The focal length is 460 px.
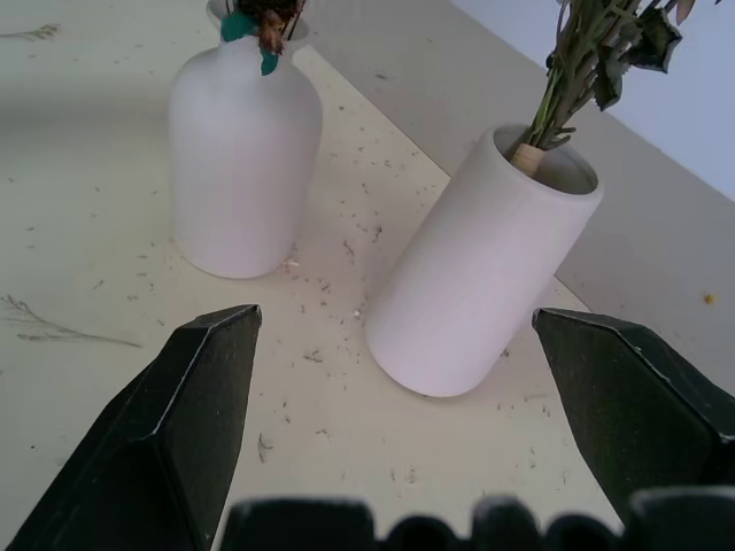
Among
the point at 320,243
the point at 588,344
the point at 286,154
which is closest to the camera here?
the point at 588,344

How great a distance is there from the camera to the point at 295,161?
230 millimetres

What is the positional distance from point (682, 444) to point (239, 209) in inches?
8.32

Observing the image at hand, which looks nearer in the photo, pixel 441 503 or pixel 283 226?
pixel 441 503

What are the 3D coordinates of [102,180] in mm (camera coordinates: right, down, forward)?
(-170, -62, 296)

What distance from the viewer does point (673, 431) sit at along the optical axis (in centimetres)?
6.3

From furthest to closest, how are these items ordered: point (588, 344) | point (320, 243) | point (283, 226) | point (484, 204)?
point (320, 243) → point (283, 226) → point (484, 204) → point (588, 344)

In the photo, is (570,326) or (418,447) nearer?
(570,326)

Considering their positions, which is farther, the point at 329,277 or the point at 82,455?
the point at 329,277

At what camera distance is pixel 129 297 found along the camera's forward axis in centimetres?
24.5

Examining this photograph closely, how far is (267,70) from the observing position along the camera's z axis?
0.637ft

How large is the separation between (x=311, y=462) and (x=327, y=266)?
13.1 centimetres

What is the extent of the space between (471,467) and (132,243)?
232 millimetres

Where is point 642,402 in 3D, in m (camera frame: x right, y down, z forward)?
(0.043, 0.020, 0.069)

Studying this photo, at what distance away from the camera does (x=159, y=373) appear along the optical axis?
2.60 inches

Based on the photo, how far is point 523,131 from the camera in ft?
0.686

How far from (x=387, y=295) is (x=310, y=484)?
4.03 inches

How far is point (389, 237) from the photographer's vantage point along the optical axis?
1.135 ft

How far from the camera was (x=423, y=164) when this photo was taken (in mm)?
430

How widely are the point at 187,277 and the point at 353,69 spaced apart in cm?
36.3

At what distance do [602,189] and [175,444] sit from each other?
0.189 meters

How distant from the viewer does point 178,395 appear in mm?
63

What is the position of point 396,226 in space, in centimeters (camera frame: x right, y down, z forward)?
(2.8, -3.8, 35.6)
